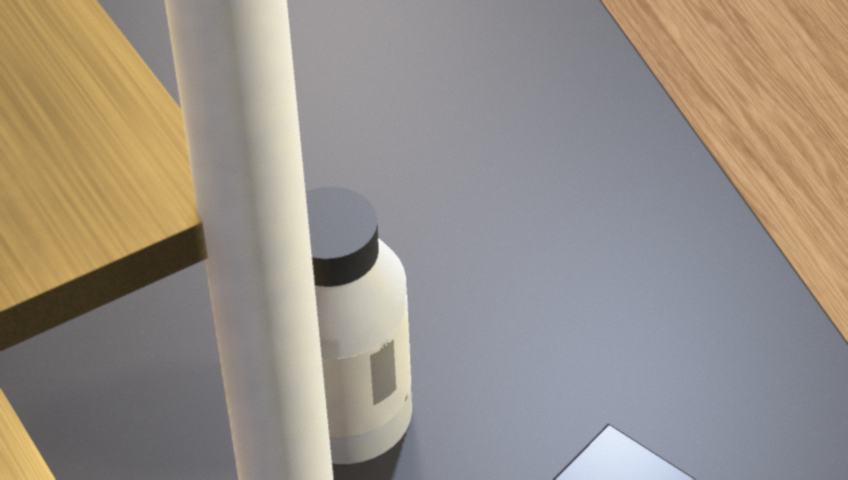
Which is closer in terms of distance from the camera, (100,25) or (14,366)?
(100,25)

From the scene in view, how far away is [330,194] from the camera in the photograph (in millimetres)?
641

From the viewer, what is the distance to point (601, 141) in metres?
0.79

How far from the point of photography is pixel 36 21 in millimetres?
373

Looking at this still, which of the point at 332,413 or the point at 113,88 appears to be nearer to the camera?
the point at 113,88

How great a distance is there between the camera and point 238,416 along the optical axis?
37.4cm

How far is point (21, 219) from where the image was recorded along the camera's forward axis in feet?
1.11

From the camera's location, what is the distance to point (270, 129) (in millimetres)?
319

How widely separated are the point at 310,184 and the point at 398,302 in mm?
137

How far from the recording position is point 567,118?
0.79 meters

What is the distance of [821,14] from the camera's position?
217.4 cm

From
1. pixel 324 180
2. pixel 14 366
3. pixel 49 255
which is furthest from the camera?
pixel 324 180

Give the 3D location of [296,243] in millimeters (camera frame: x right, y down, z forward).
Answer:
(-21, 1, 341)

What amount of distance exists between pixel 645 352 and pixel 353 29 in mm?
199

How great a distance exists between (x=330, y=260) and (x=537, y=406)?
4.45 inches

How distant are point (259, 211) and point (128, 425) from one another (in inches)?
15.02

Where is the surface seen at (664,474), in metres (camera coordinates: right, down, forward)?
(0.073, 0.072, 0.632)
